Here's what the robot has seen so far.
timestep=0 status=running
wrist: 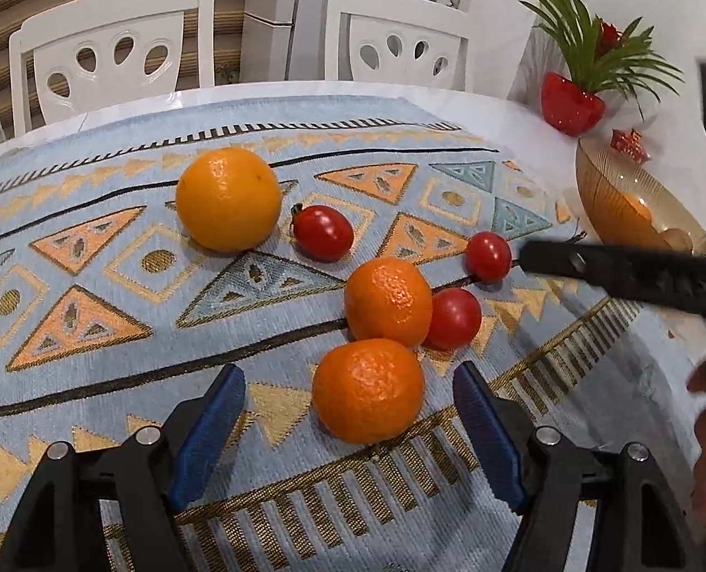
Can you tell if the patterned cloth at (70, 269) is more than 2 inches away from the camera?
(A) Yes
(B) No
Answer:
(A)
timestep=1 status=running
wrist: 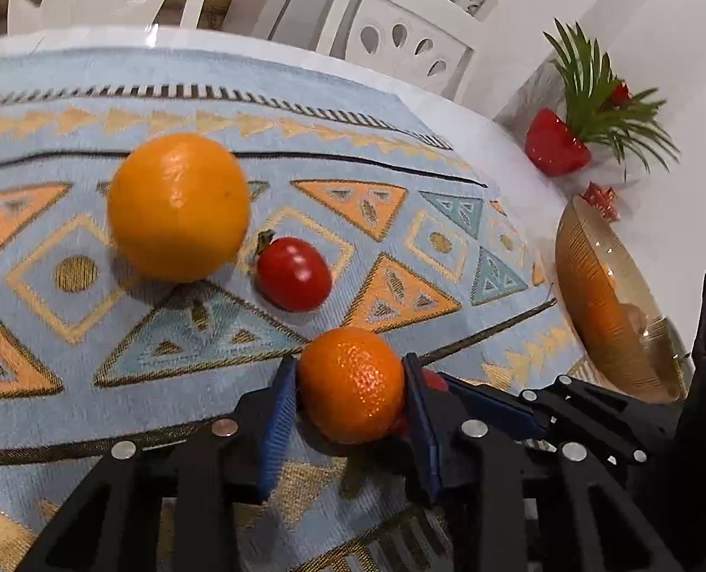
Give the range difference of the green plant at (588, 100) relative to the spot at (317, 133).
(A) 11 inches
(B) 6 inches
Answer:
(A)
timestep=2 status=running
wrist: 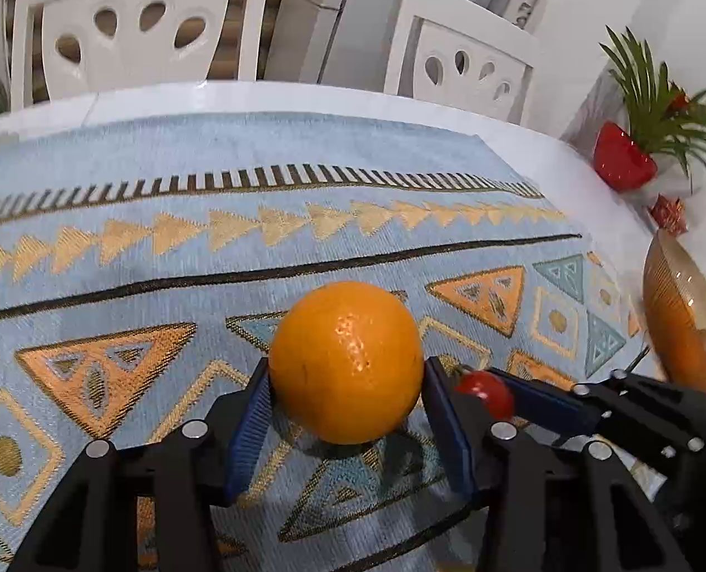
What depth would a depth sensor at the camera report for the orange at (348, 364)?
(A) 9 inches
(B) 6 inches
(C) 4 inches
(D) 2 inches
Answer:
(C)
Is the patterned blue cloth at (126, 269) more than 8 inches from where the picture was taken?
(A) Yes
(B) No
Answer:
(B)
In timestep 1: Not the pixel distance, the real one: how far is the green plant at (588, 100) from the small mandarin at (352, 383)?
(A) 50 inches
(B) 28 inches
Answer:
(B)
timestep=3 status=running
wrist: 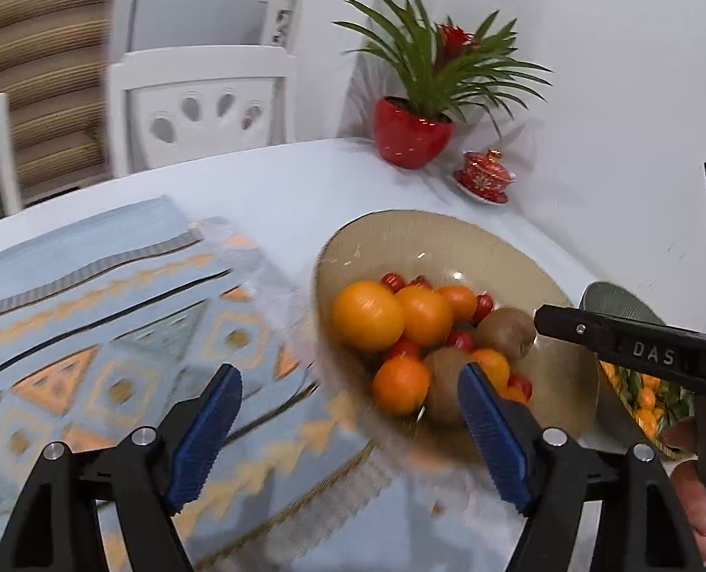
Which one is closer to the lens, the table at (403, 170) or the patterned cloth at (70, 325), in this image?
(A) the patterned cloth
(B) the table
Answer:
(A)
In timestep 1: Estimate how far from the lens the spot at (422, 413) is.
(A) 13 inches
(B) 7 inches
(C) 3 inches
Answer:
(C)
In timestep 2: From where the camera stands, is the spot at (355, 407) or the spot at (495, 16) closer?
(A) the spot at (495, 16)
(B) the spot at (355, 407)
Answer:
(B)
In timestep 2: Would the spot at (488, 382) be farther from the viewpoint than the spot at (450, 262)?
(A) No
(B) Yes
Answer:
(A)
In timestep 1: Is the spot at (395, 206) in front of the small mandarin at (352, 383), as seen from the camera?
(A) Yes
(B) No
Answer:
(B)
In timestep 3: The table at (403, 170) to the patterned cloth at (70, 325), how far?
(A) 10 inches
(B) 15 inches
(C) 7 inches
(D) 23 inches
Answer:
(D)
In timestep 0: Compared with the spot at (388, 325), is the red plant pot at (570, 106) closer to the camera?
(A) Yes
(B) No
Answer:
(B)
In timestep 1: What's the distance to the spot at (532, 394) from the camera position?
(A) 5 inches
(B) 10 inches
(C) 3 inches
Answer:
(A)
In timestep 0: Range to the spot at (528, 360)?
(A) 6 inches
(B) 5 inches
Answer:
(A)
